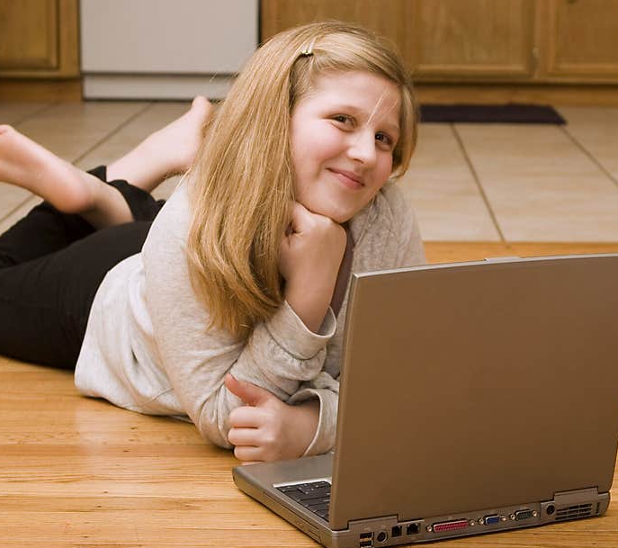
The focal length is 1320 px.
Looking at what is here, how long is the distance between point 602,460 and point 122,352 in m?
0.57

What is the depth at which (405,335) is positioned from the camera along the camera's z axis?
1.02 metres

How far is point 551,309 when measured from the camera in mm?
1063

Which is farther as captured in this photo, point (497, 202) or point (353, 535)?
point (497, 202)

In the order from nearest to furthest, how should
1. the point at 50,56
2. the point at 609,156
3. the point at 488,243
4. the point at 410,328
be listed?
the point at 410,328 → the point at 488,243 → the point at 609,156 → the point at 50,56

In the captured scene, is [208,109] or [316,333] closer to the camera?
[316,333]

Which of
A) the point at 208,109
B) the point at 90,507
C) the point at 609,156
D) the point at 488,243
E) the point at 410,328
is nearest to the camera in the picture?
the point at 410,328

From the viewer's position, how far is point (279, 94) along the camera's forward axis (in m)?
1.31

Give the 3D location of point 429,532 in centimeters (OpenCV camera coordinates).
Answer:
(10, 22, 111)

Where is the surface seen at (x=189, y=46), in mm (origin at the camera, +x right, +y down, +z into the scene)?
(-393, -747, 4326)

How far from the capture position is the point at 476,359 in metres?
1.05

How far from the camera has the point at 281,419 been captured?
129 cm

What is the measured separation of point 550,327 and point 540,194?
73.7 inches

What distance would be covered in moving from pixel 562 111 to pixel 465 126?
509 millimetres

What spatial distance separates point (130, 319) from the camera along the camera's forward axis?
146 centimetres

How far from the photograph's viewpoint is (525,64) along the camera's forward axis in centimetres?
432

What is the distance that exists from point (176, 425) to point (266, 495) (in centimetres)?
29

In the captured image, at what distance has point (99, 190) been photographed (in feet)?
5.82

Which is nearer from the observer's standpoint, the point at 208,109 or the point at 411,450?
the point at 411,450

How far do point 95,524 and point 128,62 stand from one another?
334 centimetres

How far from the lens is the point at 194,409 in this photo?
4.40 feet

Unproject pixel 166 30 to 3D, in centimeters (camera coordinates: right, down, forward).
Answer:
(-46, -79, 429)

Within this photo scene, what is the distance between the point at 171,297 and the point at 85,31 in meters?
3.15
